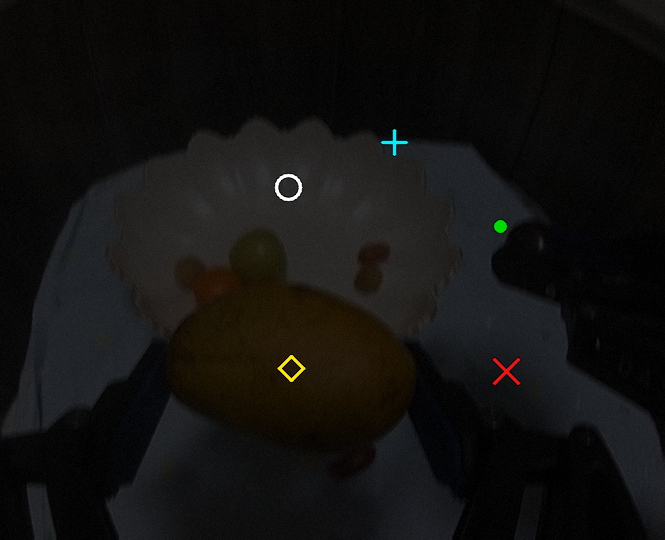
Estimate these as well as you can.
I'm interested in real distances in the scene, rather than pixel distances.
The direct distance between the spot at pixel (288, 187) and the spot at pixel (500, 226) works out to 24.6 centimetres.
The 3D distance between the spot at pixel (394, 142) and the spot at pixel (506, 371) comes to 34.5 centimetres.
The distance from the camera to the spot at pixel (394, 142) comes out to 48.4 centimetres.
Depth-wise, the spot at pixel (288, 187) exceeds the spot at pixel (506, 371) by 10.1 centimetres.
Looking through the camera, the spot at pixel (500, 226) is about 38.3 centimetres away.
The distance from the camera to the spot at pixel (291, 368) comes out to 8.7 centimetres.
